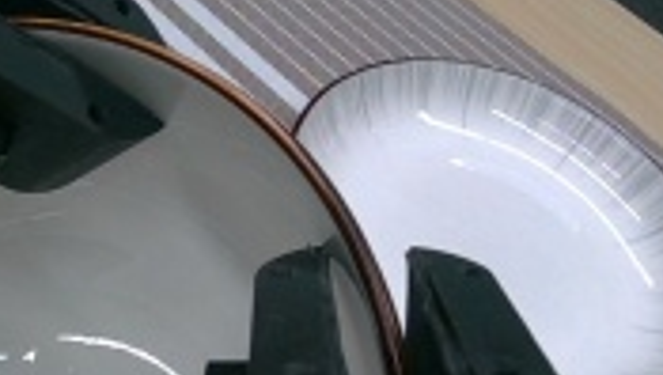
what depth is pixel (661, 66) at
In centimeters, please. Digits only. 50.3
What's the distance from my viewpoint to pixel (240, 9)? In centimeters, please. Digits only. 41.8
Looking at this photo, what's the depth of pixel (316, 316)? In centimeters, please. Digits only. 8.0
Estimate the distance from the camera to pixel (615, 263). In centimeters, please. Digits only. 35.7
